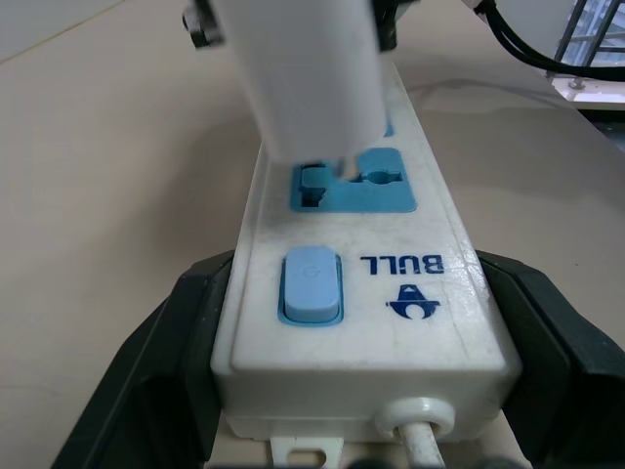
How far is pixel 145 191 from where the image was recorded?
15.5 centimetres

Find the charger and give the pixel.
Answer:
(302, 74)

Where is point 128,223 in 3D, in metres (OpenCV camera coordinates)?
(-0.067, -0.005, 0.140)

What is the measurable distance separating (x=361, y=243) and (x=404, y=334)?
0.03m

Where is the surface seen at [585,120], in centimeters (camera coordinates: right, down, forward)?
(15.7, -6.6, 21.8)

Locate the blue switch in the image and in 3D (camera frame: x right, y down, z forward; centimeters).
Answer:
[310, 286], at (-0.1, 1.0, 7.7)

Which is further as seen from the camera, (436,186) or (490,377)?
(436,186)

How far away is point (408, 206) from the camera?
101 millimetres

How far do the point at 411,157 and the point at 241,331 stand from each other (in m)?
0.08

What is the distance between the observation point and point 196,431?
6.4 cm

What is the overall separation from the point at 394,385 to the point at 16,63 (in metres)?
0.32

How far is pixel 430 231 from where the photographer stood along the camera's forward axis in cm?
9.4

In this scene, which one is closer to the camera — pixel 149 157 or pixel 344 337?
pixel 344 337

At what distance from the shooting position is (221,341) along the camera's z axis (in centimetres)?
7.2

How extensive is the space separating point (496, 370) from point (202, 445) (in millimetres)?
53

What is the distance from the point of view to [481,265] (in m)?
0.09

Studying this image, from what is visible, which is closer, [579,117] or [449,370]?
[449,370]

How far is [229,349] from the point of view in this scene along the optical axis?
0.232 feet

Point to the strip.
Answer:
[361, 322]

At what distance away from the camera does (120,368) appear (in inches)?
2.44
